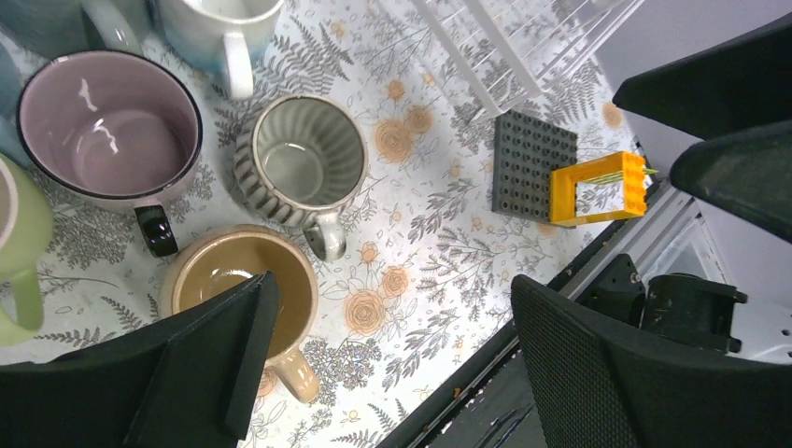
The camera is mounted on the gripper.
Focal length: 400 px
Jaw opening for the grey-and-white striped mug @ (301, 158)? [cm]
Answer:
approximately 8.8 centimeters
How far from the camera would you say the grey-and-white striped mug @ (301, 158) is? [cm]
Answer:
approximately 36.1 centimeters
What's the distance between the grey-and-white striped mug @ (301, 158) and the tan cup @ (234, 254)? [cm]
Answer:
approximately 12.4 centimeters
